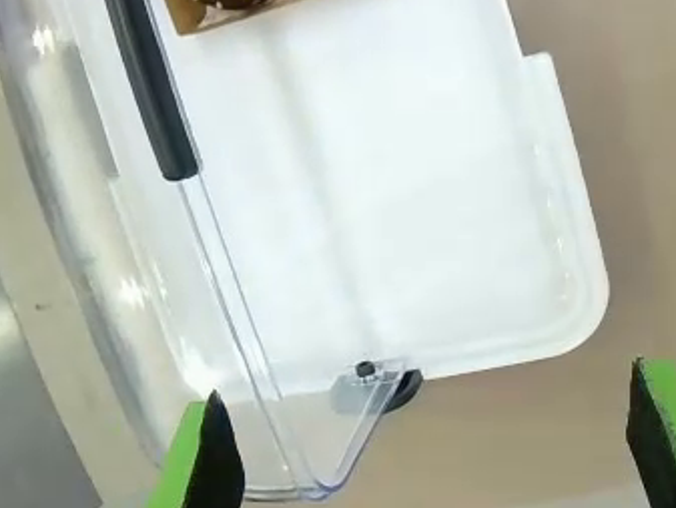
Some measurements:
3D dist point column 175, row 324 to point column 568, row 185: 26.6 centimeters
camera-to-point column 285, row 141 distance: 42.2 centimeters
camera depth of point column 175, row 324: 47.7 centimeters
